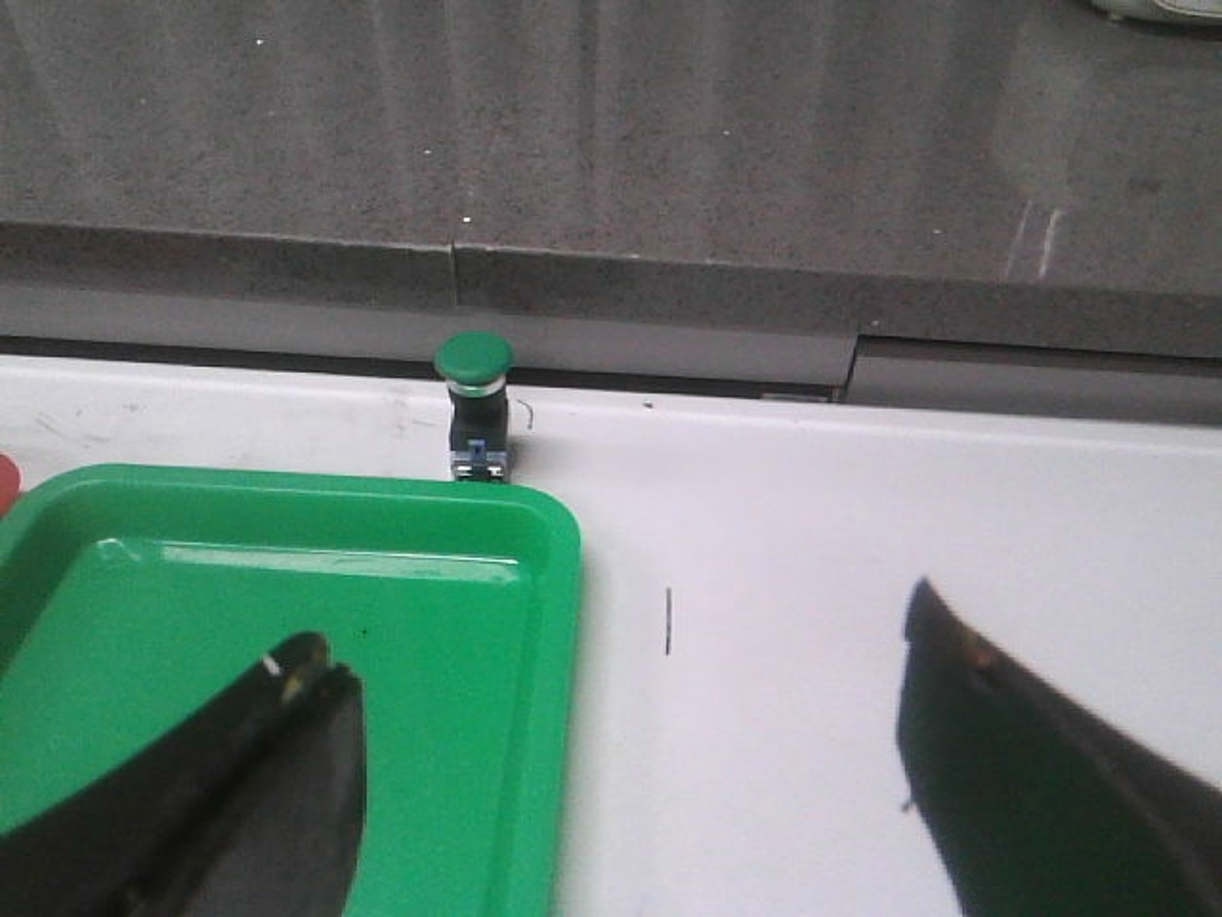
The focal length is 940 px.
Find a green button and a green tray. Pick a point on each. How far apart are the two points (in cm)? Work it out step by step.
Green button: at (472, 358), depth ≈ 45.5 cm
Green tray: at (149, 581), depth ≈ 43.9 cm
Difference in the image plane ≈ 18.0 cm
Depth difference = 45.5 − 43.9 = 1.6 cm
Straight-line distance = √(difference in the image plane² + depth difference²) = √(18.0² + 1.6²) = 18.1 cm
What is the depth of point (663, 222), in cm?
52.2
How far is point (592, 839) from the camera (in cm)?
35.8
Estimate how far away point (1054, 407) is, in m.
0.554
